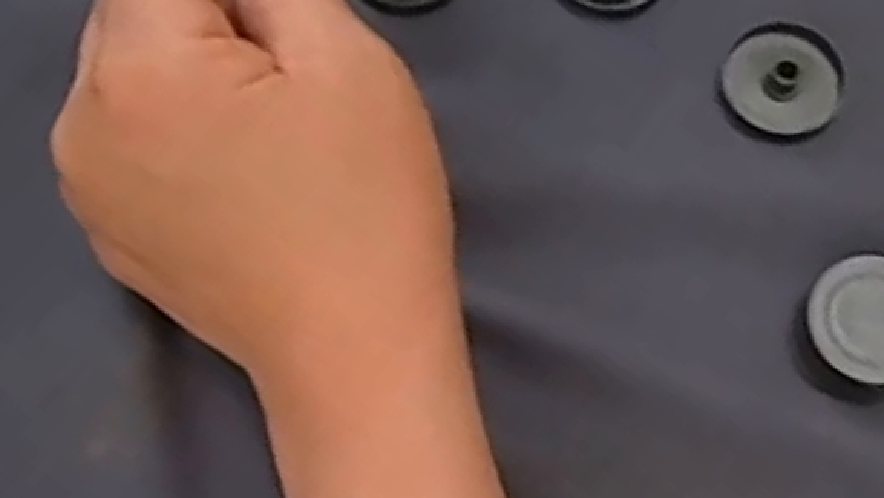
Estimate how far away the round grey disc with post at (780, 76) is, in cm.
30.7
